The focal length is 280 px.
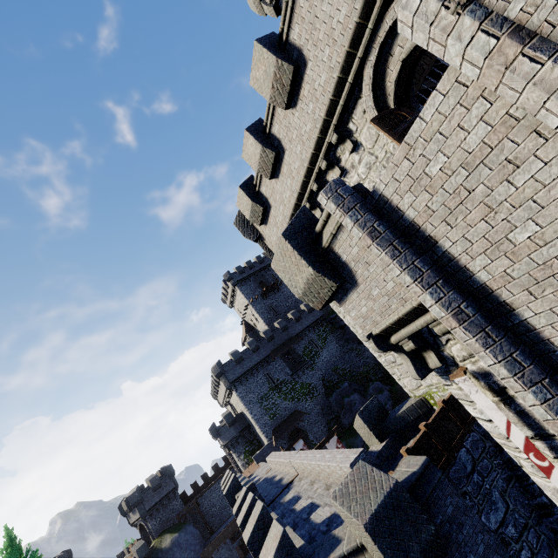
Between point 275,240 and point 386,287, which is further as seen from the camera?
point 275,240

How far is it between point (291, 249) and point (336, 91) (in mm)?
5344

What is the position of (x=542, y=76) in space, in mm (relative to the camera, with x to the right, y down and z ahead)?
(2504, -1924, 2648)

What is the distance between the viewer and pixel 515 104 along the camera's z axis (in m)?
3.02

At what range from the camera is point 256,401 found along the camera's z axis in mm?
39781

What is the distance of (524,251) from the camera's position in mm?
3840

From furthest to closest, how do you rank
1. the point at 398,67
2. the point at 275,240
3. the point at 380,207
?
the point at 275,240, the point at 398,67, the point at 380,207

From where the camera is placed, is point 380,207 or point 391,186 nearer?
point 391,186

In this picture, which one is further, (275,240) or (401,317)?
(275,240)

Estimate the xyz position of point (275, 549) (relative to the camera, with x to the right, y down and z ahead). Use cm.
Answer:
(-10, 722, 745)

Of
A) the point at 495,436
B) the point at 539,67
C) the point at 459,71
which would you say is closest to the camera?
the point at 539,67

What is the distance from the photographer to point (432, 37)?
3.19 meters

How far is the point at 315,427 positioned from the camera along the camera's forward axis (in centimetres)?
3956

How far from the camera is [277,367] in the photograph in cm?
4291

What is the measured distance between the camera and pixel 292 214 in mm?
12461

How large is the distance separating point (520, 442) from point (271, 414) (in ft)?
126

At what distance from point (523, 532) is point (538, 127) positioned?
11.1m

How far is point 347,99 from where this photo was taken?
827 centimetres

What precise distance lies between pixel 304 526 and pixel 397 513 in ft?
25.7

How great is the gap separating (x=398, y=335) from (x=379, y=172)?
5.37 m

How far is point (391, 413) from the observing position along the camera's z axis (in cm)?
1279

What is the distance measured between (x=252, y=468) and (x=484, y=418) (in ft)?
124

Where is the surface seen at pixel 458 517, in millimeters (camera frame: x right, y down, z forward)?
(4558, 6066, 7098)
